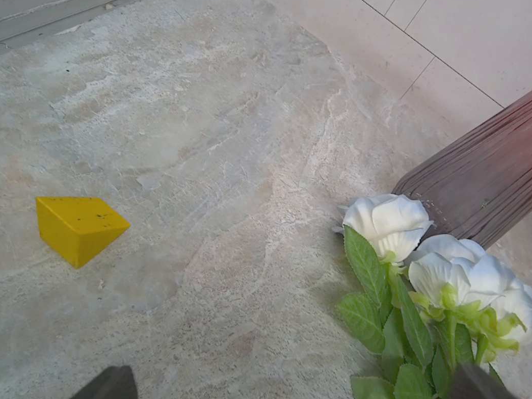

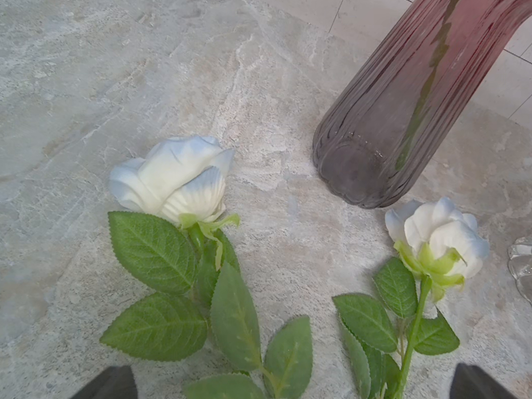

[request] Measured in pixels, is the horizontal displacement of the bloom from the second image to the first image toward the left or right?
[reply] right
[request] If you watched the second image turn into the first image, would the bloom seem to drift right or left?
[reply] right
